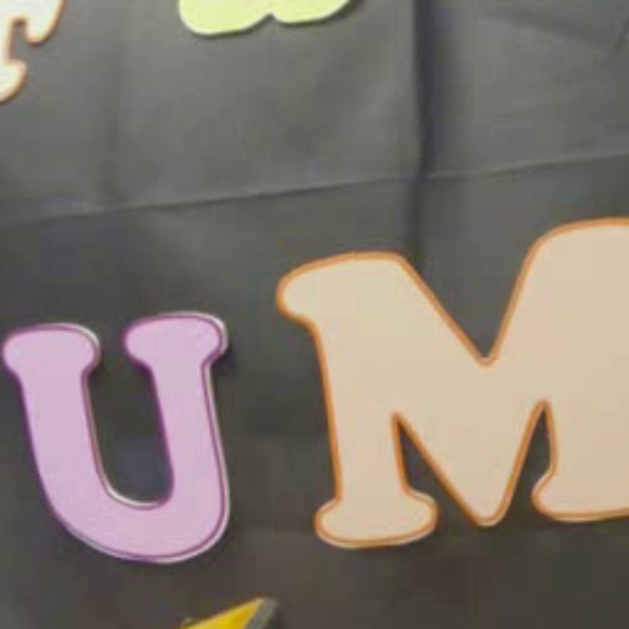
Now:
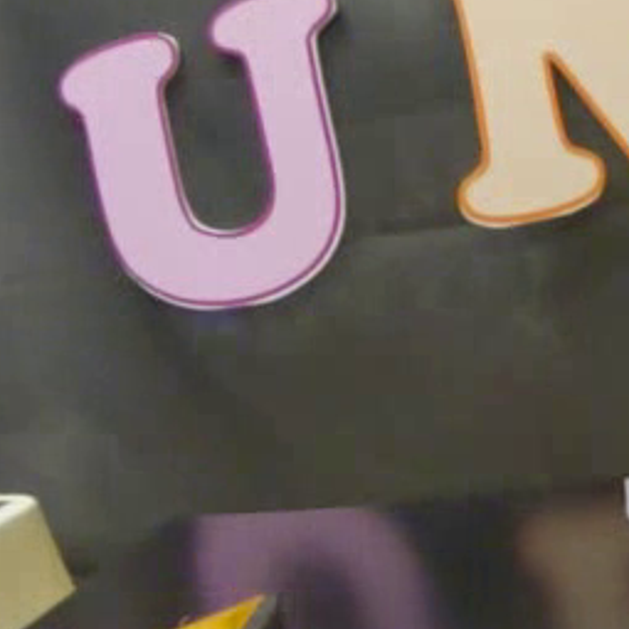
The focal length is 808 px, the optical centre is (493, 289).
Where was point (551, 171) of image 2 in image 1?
[391, 508]
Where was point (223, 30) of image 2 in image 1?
[134, 343]
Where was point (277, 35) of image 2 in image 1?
[177, 358]
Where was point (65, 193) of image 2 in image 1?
[5, 439]
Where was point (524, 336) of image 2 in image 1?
[363, 628]
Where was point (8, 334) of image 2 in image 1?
out of view
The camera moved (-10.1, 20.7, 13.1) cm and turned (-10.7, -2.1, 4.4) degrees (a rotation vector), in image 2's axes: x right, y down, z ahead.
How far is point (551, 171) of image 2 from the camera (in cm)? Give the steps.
In image 1: (391, 508)
Lens distortion: too large to triangulate
Depth by eye ≈ 63.5 cm
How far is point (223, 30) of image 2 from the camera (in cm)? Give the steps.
In image 1: (134, 343)
Lens distortion: too large to triangulate
Depth by eye ≈ 67.0 cm
